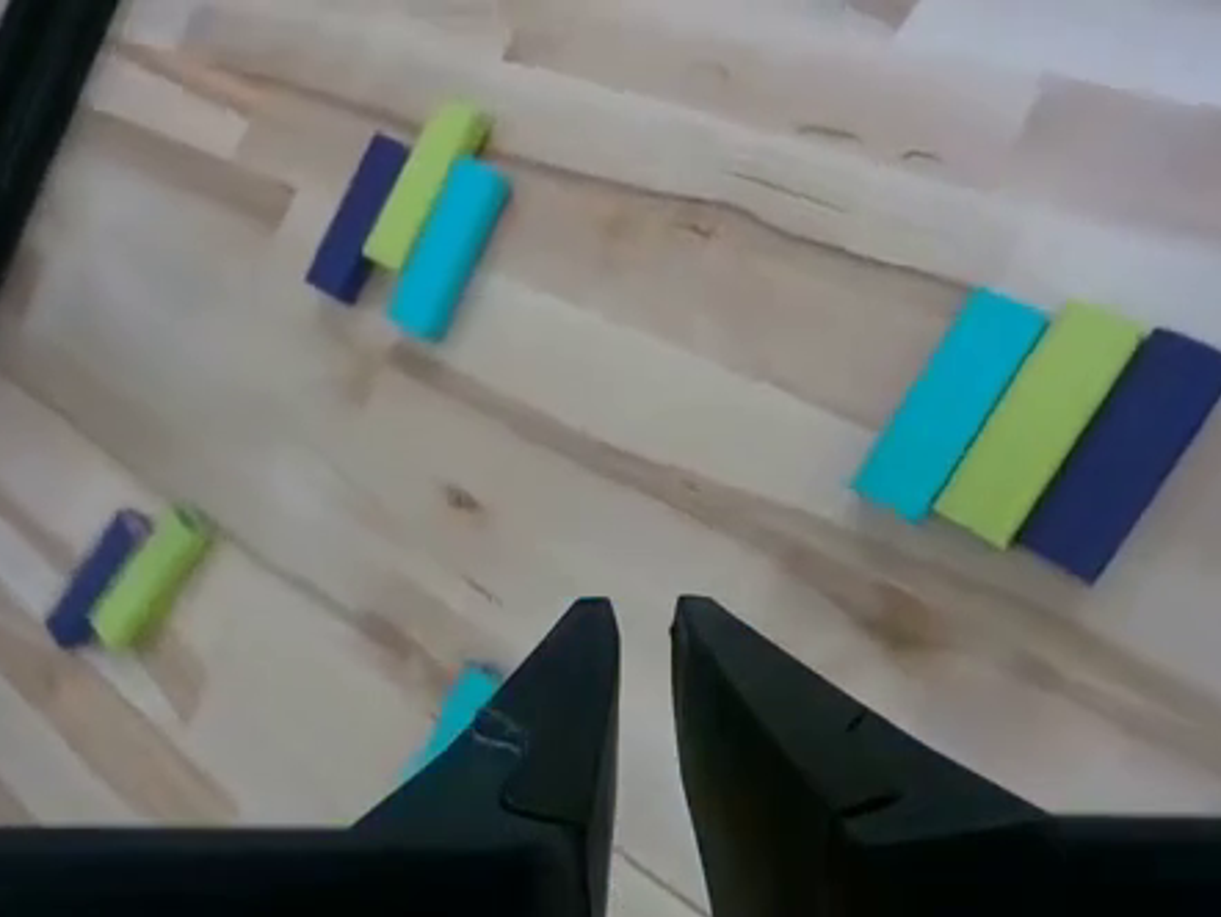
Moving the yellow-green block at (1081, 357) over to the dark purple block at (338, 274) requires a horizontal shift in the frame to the left.
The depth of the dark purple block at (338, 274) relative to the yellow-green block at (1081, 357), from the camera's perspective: farther.
